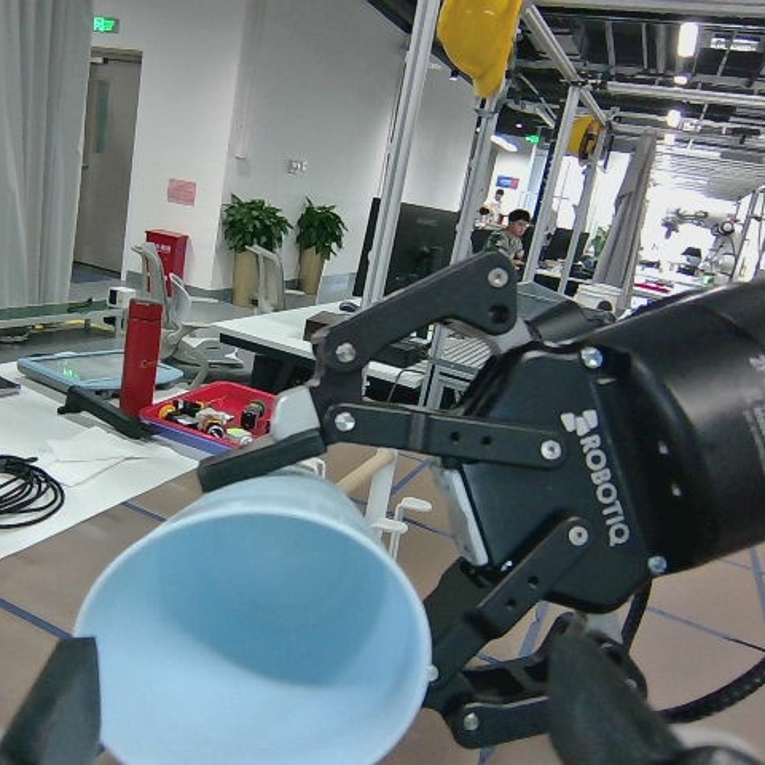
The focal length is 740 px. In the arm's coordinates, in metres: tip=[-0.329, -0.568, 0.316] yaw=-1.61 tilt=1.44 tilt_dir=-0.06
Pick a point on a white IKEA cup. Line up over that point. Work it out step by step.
White IKEA cup: pixel (262, 630)
Spot straight below the gripper: (332, 650)
Gap right in the image ≈ -0.013 m
Gap up in the image ≈ 0.051 m
Image right, in the arm's axes = (cos(yaw), sin(yaw)) = (cos(-1.61), sin(-1.61)) = (-0.039, -0.999)
Image up, in the arm's axes = (-sin(yaw), cos(yaw)) = (0.999, -0.039)
Move = gap right × image right + gap up × image up = -0.013 × (-0.039, -0.999) + 0.051 × (0.999, -0.039) = (0.051, 0.011) m
New position = tip + move = (-0.329, -0.568) + (0.051, 0.011) = (-0.278, -0.557) m
Length of the move = √(0.051² + 0.011²) = 0.052 m
Already lined up (within 0.02 m)? 0.052 ≥ 0.02, so no
